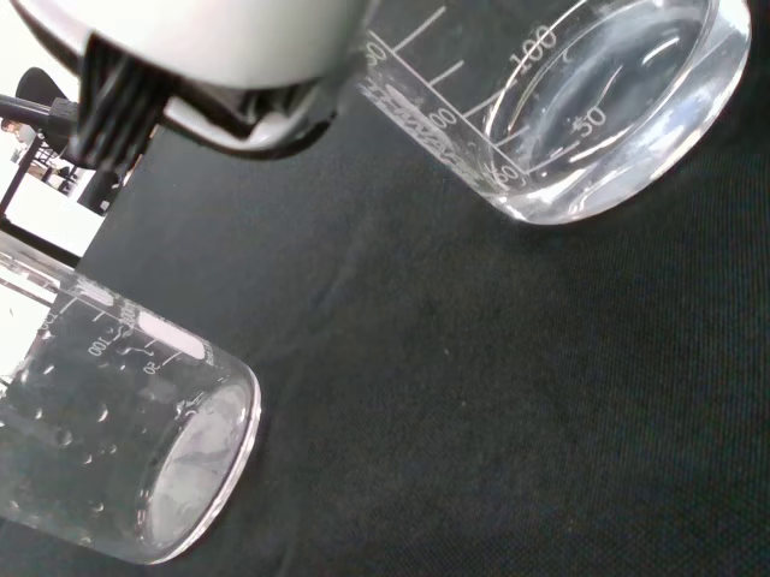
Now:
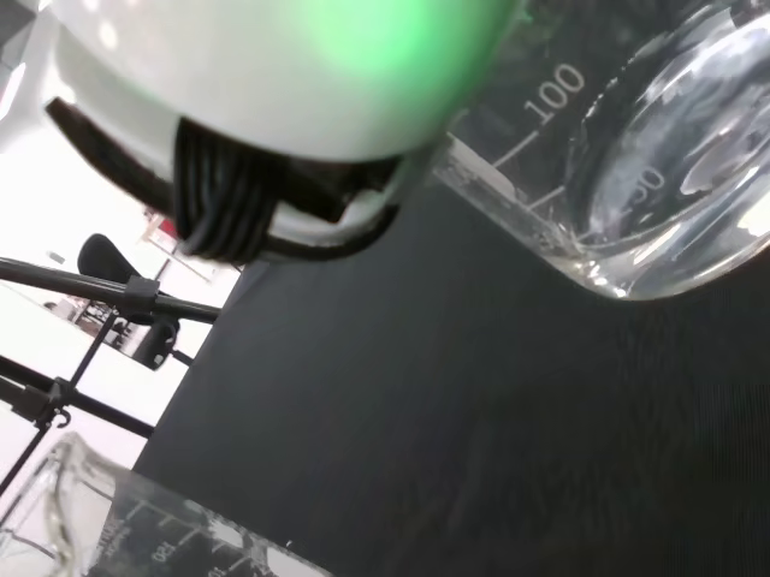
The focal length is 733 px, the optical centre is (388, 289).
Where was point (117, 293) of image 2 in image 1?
[42, 116]
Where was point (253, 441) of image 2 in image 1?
[169, 254]
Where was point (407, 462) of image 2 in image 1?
[298, 254]
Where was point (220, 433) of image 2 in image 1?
[141, 250]
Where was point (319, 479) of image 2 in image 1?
[222, 279]
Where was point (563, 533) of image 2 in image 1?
[416, 295]
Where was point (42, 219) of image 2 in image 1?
out of view
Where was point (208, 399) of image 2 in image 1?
[133, 222]
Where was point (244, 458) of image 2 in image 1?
[160, 269]
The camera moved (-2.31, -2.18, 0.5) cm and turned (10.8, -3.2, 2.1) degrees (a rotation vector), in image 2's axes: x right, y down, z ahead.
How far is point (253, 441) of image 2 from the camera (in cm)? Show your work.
Match in image 1: (169, 254)
Lens distortion: small
Without the rotation = (169, 254) rotated by (-10.8, 3.2, -2.1) degrees = (213, 400)
Parallax in y = 400 - 441 = -41 px
Pixels from centre = 400 - 289 = 111 px
Depth = (focal length × move down - pixels from centre × move ahead) / parallax = (733 × (-2.18) - 111 × 0.5) / (-41) = (-1597.94 - 55.5) / (-41) = -1653.44 / (-41) = 40.3 cm
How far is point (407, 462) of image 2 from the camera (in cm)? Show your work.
Match in image 1: (298, 254)
Lens distortion: small
Without the rotation = (298, 254) rotated by (-10.8, 3.2, -2.1) degrees = (340, 395)
Parallax in x = 340 - 407 = -67 px
Pixels from centre = 340 - 388 = -48 px
Depth = (focal length × move right - pixels from centre × move ahead) / parallax = (733 × (-2.31) - (-48) × 0.5) / (-67) = (-1693.23 - (-24)) / (-67) = -1669.23 / (-67) = 24.9 cm
